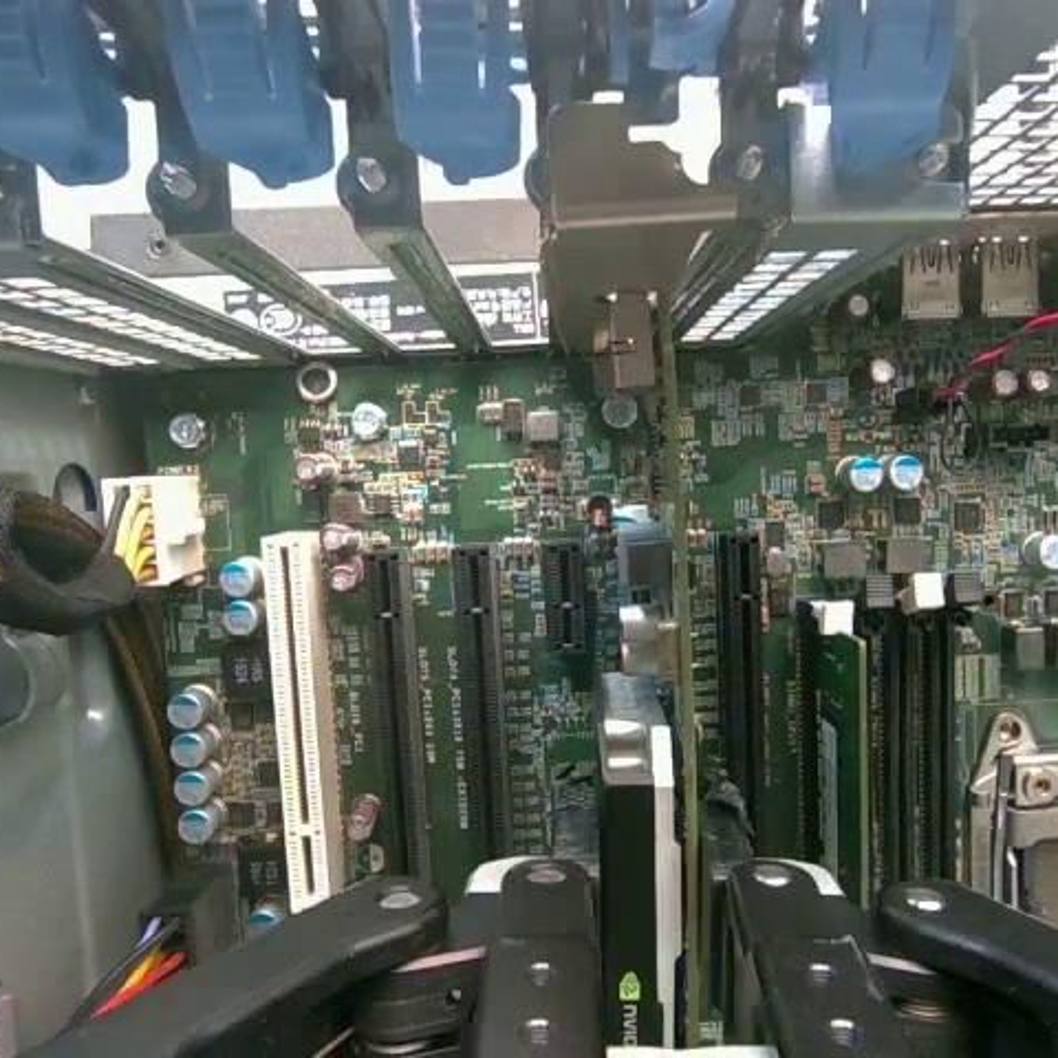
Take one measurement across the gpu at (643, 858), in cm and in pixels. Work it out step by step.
Physical span ≈ 1.2 cm
Endpoints: (601, 860), (680, 858)
Span in the image = √((680 − 601)² + (860 − 858)²) = 79 px
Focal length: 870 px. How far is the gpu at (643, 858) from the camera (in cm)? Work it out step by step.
Depth = focal length × physical span / span in the image = 870 × 1.2 / 79 = 13.2 cm
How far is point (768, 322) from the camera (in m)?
0.171
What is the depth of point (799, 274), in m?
0.125
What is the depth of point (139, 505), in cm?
17.7
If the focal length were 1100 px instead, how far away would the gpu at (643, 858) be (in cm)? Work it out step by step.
Depth = focal length × physical span / span in the image = 1100 × 1.2 / 79 = 16.7 cm
